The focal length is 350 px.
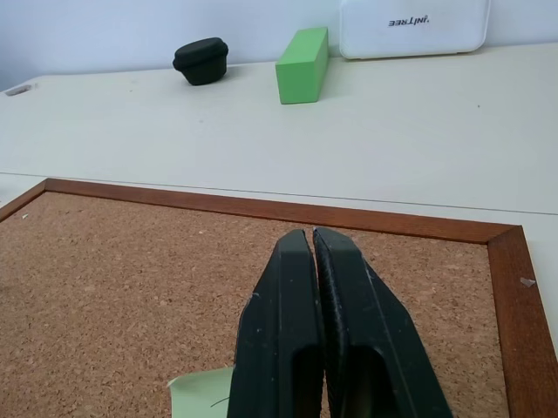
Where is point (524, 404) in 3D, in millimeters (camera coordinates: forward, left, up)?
(120, -89, -70)

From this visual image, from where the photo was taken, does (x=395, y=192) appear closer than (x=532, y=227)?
No

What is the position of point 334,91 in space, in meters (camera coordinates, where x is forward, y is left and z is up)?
(0.435, -0.078, 0.148)

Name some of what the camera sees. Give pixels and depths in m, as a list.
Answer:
- bright-green block [302, 65]: 0.397 m
- white case [413, 27]: 0.471 m

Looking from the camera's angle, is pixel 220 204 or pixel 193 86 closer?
pixel 220 204

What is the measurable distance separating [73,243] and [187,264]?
98mm

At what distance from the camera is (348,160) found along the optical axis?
29.6cm

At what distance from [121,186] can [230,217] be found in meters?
0.12

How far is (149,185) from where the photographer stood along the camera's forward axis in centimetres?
31.8

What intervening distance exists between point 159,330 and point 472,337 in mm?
145

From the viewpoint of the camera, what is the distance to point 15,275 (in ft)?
0.74

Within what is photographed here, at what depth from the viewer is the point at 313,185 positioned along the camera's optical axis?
0.27m

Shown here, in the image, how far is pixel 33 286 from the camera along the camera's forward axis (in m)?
0.21

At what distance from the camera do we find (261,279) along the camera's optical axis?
7.5 centimetres

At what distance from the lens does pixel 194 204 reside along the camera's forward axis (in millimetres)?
257

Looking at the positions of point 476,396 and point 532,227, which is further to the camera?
point 532,227

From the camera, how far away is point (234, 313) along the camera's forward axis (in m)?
0.17

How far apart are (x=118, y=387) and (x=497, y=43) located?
590 millimetres
